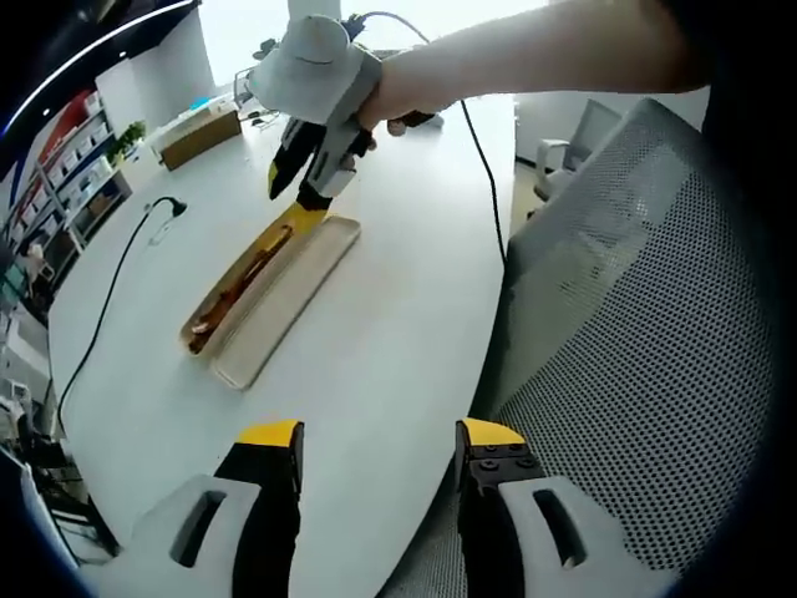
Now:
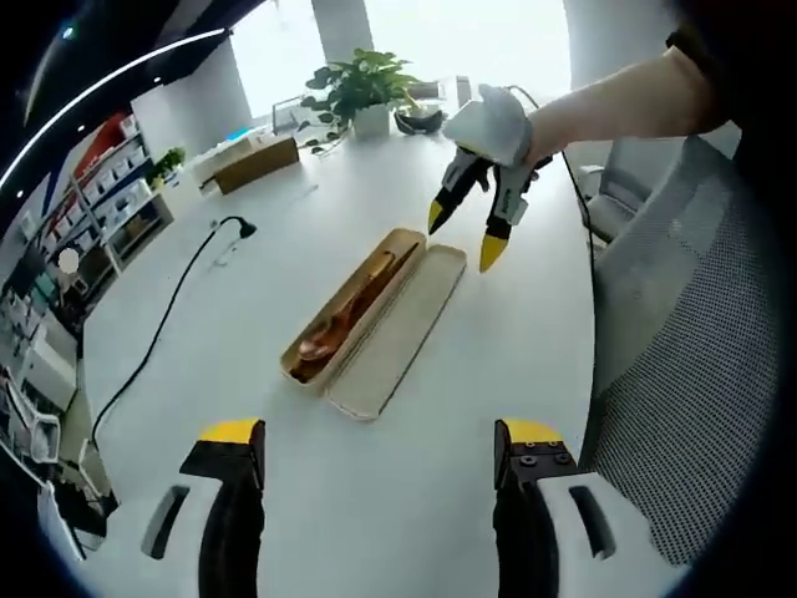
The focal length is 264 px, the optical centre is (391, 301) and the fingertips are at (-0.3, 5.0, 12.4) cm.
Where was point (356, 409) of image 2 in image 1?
[234, 378]
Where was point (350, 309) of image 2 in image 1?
[239, 283]
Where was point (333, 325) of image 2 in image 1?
[221, 299]
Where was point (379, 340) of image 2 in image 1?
[261, 311]
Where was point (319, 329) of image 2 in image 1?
[211, 303]
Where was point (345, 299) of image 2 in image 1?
[235, 274]
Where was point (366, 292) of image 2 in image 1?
[259, 266]
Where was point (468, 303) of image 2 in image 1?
[352, 274]
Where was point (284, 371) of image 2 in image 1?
[183, 344]
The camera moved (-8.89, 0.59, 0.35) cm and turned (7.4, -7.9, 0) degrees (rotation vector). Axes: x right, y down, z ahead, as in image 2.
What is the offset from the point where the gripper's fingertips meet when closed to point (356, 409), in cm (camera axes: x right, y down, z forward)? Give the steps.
Same point in image 1: (234, 378)
Lens distortion: too large to triangulate
Depth by eye ~ 22.1 cm
Right of the camera ~ -3.1 cm
Down from the camera ~ 9.6 cm
Offset = (right, down, depth) - fingertips = (-3.1, 9.6, 22.1) - (-0.3, 5.0, 12.4) = (-2.8, 4.6, 9.7) cm
Between the fingers? no
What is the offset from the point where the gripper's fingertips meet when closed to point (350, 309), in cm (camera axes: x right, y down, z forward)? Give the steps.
Same point in image 1: (239, 283)
Lens distortion: too large to triangulate
Depth by eye ~ 28.0 cm
Right of the camera = (x - centre x) * depth / focal length = (350 - 391) * 28.0 / 264 = -4.3 cm
Down from the camera = (y - centre y) * depth / focal length = (309 - 301) * 28.0 / 264 = 0.8 cm
Offset = (right, down, depth) - fingertips = (-4.3, 0.8, 28.0) - (-0.3, 5.0, 12.4) = (-4.0, -4.2, 15.6) cm
Between the fingers? no
